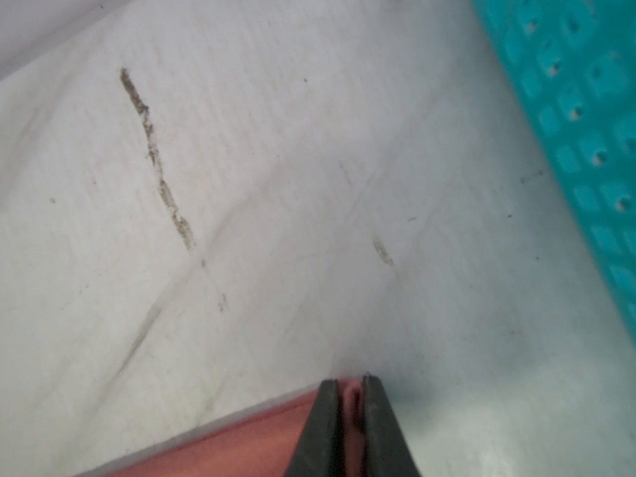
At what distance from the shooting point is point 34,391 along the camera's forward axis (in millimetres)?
126

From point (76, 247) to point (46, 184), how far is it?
0.089 ft

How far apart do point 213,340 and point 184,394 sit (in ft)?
0.07

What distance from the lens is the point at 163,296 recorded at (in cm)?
11.5

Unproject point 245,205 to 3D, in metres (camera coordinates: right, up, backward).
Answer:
(-0.026, 0.011, -0.108)

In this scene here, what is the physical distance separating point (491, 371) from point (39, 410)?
16.9cm

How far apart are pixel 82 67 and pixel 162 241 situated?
7.3cm

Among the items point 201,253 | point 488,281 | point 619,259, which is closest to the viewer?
point 619,259

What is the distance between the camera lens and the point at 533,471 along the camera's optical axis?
0.09 metres

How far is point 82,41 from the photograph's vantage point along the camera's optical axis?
12.2 cm

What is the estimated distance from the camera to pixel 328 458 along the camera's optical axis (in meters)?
0.07

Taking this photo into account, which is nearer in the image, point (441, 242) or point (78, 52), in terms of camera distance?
point (441, 242)

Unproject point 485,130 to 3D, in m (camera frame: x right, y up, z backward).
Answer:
(0.057, 0.034, -0.091)

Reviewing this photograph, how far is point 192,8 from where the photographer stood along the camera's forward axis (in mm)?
113

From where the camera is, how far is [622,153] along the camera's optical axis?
49mm

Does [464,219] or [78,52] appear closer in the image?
[464,219]

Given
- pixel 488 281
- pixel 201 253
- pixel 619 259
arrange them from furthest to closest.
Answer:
pixel 201 253
pixel 488 281
pixel 619 259

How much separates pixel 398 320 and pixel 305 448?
47mm

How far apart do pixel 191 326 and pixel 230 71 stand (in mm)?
89

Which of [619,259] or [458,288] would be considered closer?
[619,259]

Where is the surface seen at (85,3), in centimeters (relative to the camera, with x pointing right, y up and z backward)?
(-9.2, 8.8, -12.3)

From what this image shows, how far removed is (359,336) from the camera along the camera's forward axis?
0.328ft

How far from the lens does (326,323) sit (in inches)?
4.03
